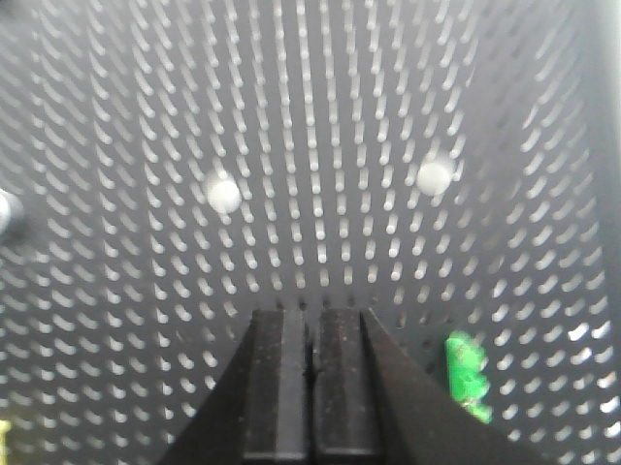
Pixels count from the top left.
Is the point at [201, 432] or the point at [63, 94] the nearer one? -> the point at [201, 432]
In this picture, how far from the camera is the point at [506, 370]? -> ~308 mm
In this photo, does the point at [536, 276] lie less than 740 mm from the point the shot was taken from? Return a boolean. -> true
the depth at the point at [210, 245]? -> ~320 mm
